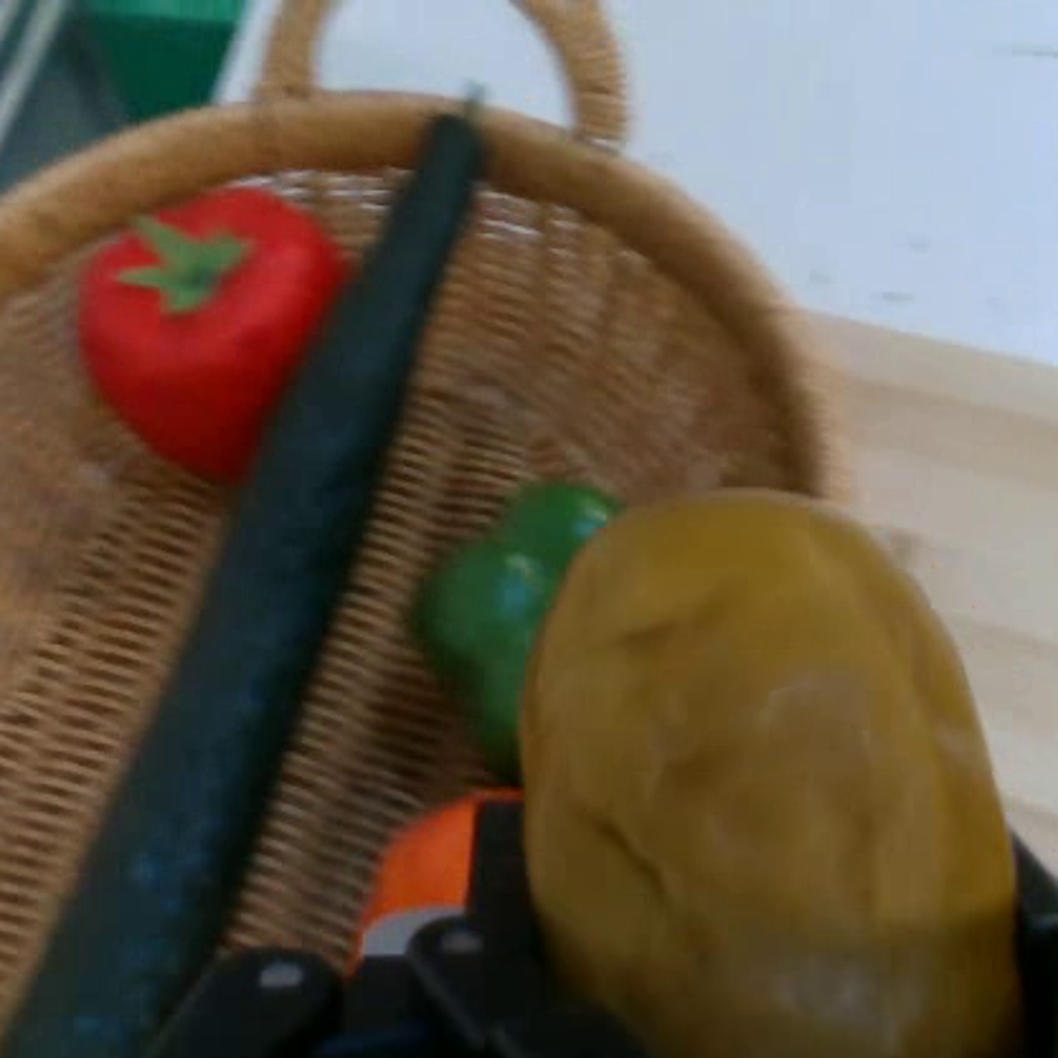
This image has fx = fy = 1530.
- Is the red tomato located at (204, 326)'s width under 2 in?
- no
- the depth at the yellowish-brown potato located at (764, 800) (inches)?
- 5.4 in, roughly.
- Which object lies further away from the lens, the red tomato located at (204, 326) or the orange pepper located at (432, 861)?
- The red tomato is the more distant one.
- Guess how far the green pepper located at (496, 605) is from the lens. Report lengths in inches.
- Its depth is about 13.1 in.
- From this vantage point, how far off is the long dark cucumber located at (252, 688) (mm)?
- I'd say 370 mm.
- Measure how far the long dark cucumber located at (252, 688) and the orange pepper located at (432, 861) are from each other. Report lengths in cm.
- Looks like 7.4 cm.
